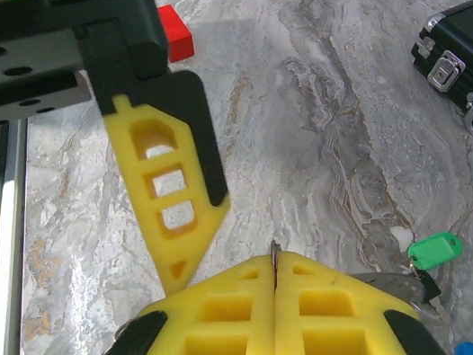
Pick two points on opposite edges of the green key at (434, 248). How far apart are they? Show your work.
Physical size ≈ 2.2 cm
Edges: (430, 237), (441, 264)
Apparent size = √((441 − 430)² + (264 − 237)²) = 29 px
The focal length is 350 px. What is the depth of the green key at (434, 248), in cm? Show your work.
Distance from the camera = focal length × physical size / apparent size = 350 × 2.2 / 29 = 26.6 cm
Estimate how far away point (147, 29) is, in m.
0.086
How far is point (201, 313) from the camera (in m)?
0.069
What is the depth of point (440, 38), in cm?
35.1
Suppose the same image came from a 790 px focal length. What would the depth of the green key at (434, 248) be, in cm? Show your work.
Distance from the camera = focal length × physical size / apparent size = 790 × 2.2 / 29 = 59.9 cm
